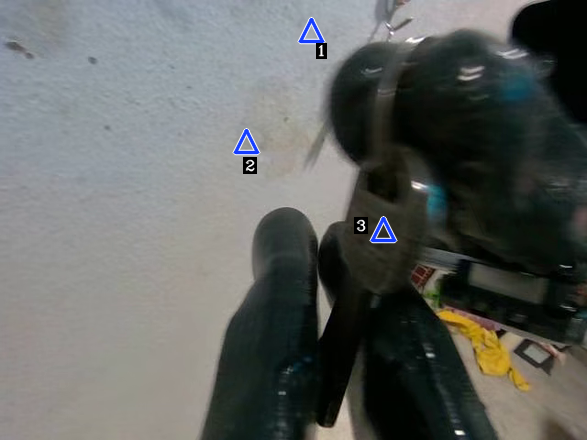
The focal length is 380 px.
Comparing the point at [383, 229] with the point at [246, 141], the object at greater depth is the point at [246, 141].
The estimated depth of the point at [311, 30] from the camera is 28 cm.
